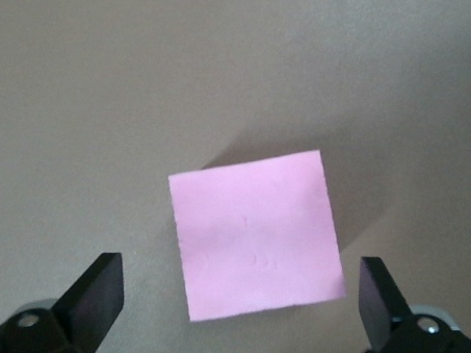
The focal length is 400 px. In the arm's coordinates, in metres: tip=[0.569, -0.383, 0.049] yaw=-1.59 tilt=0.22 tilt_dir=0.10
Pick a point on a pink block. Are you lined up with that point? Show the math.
Pink block: pixel (255, 233)
Spot straight below the gripper: (241, 276)
Error right in the image ≈ 0.006 m
Error up in the image ≈ 0.018 m
Image right, in the arm's axes = (cos(yaw), sin(yaw)) = (cos(-1.59), sin(-1.59)) = (-0.019, -1.000)
Image up, in the arm's axes = (-sin(yaw), cos(yaw)) = (1.000, -0.019)
Move = error right × image right + error up × image up = 0.006 × (-0.019, -1.000) + 0.018 × (1.000, -0.019) = (0.018, -0.006) m
New position = tip + move = (0.569, -0.383) + (0.018, -0.006) = (0.587, -0.389) m
Length of the move = √(0.018² + (-0.006)²) = 0.019 m
Lined up (within 0.02 m)? 0.019 < 0.02, so yes
